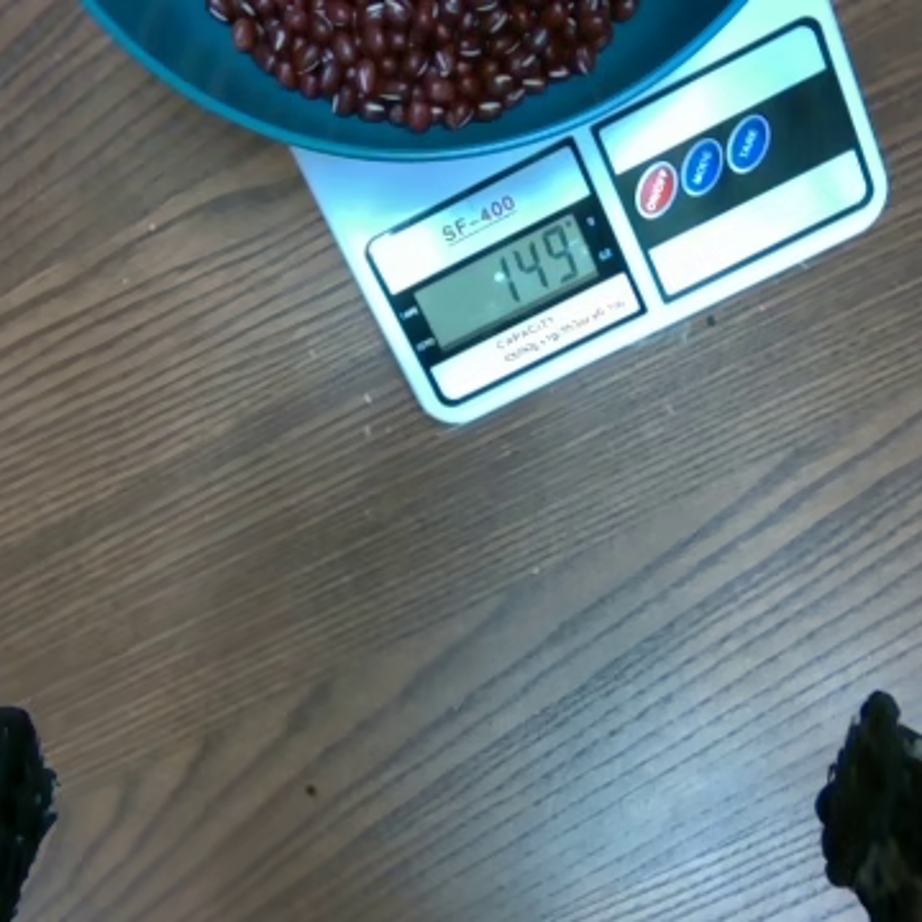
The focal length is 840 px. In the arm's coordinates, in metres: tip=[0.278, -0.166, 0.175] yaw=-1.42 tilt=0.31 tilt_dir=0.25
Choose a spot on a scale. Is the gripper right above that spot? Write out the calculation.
Scale: pixel (539, 252)
Spot straight below the gripper: (470, 485)
Gap right in the image ≈ 0.020 m
Gap up in the image ≈ 0.074 m
Image right, in the arm's axes = (cos(yaw), sin(yaw)) = (cos(-1.42), sin(-1.42)) = (0.150, -0.989)
Image up, in the arm's axes = (-sin(yaw), cos(yaw)) = (0.989, 0.150)
Move = gap right · image right + gap up · image up = 0.020 · (0.150, -0.989) + 0.074 · (0.989, 0.150) = (0.076, -0.009) m
Target = tip + move = (0.278, -0.166) + (0.076, -0.009) = (0.354, -0.175) m
Distance to move = √(0.076² + (-0.009)²) = 0.077 m
Lined up (within 0.02 m)? 0.077 ≥ 0.02, so no
